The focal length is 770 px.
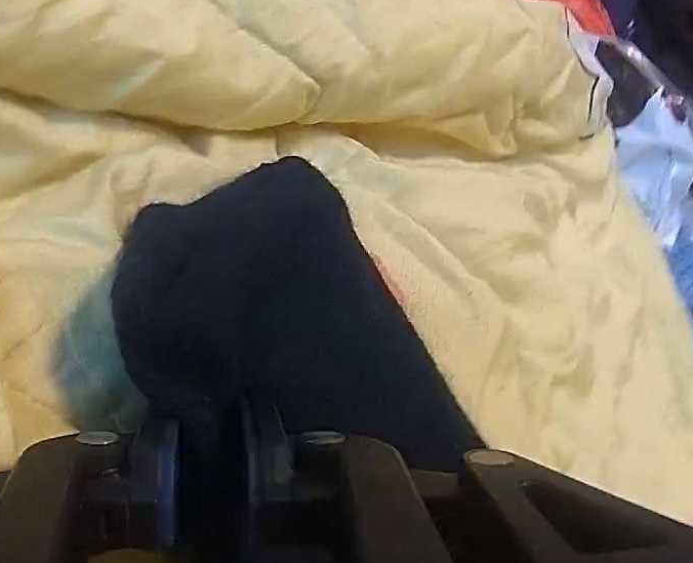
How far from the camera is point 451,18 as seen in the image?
269mm

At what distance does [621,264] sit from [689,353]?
96 millimetres

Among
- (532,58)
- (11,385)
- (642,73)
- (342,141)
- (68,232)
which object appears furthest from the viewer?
(642,73)

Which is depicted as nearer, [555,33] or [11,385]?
[11,385]

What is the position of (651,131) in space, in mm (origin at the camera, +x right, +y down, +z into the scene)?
(231, -105, 535)

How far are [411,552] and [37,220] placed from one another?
103 mm

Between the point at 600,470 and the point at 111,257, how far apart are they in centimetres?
20.0

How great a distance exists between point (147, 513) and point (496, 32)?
0.249 m

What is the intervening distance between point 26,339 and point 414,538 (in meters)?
0.083

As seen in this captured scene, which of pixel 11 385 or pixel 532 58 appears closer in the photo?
pixel 11 385

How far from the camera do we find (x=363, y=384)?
0.147 metres

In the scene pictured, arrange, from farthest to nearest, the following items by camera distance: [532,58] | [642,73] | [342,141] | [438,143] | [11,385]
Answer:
[642,73] → [532,58] → [438,143] → [342,141] → [11,385]

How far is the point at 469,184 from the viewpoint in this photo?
0.272m

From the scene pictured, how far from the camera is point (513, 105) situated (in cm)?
31.0

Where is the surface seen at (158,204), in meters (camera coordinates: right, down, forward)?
(-0.040, -0.017, 0.162)

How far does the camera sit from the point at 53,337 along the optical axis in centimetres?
13.3

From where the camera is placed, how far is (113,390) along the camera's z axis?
0.138m

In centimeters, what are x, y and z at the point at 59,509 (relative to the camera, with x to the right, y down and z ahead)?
(-3.1, 2.6, 7.9)

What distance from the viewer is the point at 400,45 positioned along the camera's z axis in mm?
250

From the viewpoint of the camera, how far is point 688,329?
0.455 metres

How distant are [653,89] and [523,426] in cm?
39.0

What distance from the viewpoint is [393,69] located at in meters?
0.250
